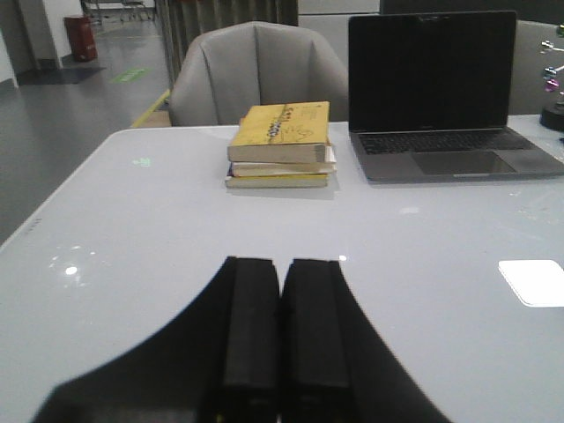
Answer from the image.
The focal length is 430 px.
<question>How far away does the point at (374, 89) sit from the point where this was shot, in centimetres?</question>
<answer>about 80.0 cm</answer>
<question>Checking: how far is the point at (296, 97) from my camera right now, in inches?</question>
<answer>about 45.9 in</answer>
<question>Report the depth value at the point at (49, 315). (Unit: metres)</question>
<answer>about 0.421 m</answer>
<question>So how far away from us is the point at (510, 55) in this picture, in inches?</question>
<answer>about 30.8 in</answer>
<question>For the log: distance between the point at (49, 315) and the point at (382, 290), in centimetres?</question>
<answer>about 32.6 cm</answer>
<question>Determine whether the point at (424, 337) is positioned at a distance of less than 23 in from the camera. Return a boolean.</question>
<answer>true</answer>
